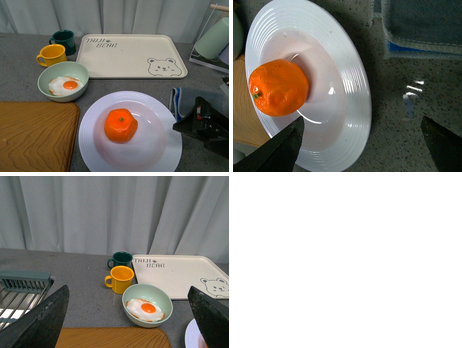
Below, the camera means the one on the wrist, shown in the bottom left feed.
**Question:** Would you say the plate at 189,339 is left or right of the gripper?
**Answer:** Right

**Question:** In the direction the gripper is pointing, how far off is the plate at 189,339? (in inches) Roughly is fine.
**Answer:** 5 in

